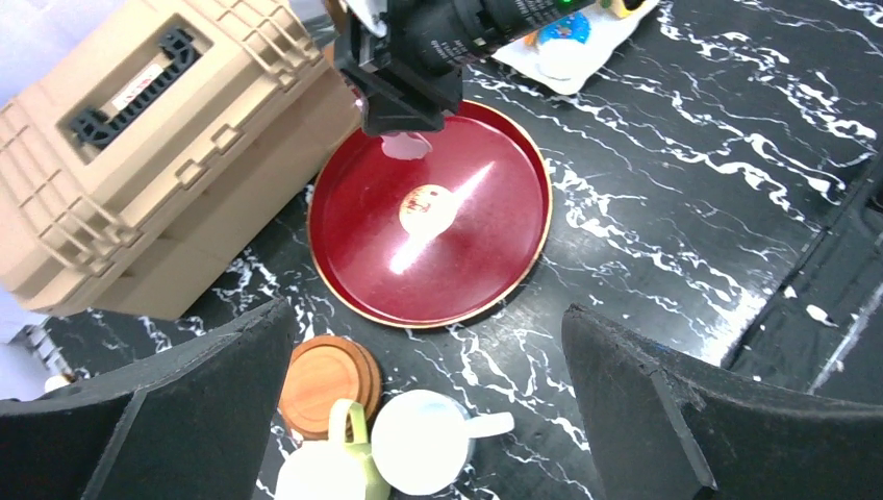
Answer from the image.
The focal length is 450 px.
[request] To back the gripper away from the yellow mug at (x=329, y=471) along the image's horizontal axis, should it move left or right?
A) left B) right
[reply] B
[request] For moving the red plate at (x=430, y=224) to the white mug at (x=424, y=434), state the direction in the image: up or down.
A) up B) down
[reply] B
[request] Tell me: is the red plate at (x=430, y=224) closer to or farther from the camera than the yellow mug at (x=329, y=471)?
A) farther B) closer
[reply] A
